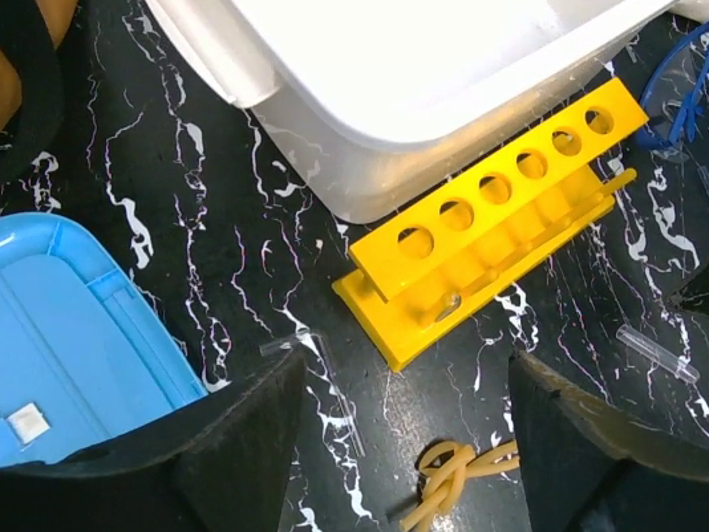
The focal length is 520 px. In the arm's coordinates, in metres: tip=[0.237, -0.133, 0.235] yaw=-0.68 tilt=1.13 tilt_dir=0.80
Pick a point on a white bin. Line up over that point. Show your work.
White bin: at (384, 78)
Spot straight below the gripper: (340, 401)
Error right in the picture ≈ 0.022 m
Error up in the picture ≈ 0.258 m
Picture right, in the arm's axes = (cos(yaw), sin(yaw)) = (cos(-0.68), sin(-0.68)) = (0.778, -0.629)
Picture up, in the arm's axes = (-sin(yaw), cos(yaw)) = (0.629, 0.778)
Move = error right × picture right + error up × picture up = 0.022 × (0.778, -0.629) + 0.258 × (0.629, 0.778) = (0.179, 0.187) m
Goal = tip + move = (0.237, -0.133) + (0.179, 0.187) = (0.416, 0.054) m
Length of the move = √(0.179² + 0.187²) = 0.259 m
Already lined up (within 0.02 m)? 0.259 ≥ 0.02, so no
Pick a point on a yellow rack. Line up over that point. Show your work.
Yellow rack: at (519, 187)
Spot straight below the gripper: (340, 401)
Error right in the picture ≈ 0.098 m
Error up in the picture ≈ 0.129 m
Picture right, in the arm's axes = (cos(yaw), sin(yaw)) = (cos(-0.68), sin(-0.68)) = (0.778, -0.629)
Picture up, in the arm's axes = (-sin(yaw), cos(yaw)) = (0.629, 0.778)
Move = error right × picture right + error up × picture up = 0.098 × (0.778, -0.629) + 0.129 × (0.629, 0.778) = (0.157, 0.039) m
Goal = tip + move = (0.237, -0.133) + (0.157, 0.039) = (0.394, -0.094) m
Length of the move = √(0.157² + 0.039²) = 0.162 m
Already lined up (within 0.02 m)? 0.162 ≥ 0.02, so no
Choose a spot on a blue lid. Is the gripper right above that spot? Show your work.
Blue lid: at (82, 364)
Spot straight below the gripper: (340, 401)
Error right in the picture ≈ -0.165 m
Error up in the picture ≈ 0.018 m
Picture right, in the arm's axes = (cos(yaw), sin(yaw)) = (cos(-0.68), sin(-0.68)) = (0.778, -0.629)
Picture up, in the arm's axes = (-sin(yaw), cos(yaw)) = (0.629, 0.778)
Move = error right × picture right + error up × picture up = -0.165 × (0.778, -0.629) + 0.018 × (0.629, 0.778) = (-0.117, 0.118) m
Goal = tip + move = (0.237, -0.133) + (-0.117, 0.118) = (0.120, -0.015) m
Length of the move = √((-0.117)² + 0.118²) = 0.166 m
Lined up (within 0.02 m)? 0.166 ≥ 0.02, so no
